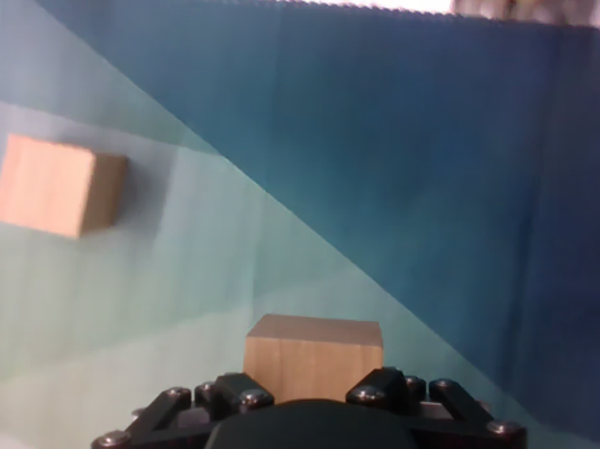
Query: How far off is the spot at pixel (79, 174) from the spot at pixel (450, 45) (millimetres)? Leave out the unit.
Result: 281
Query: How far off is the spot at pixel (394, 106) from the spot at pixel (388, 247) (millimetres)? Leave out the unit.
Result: 108
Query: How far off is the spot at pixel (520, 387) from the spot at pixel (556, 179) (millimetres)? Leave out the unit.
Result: 163
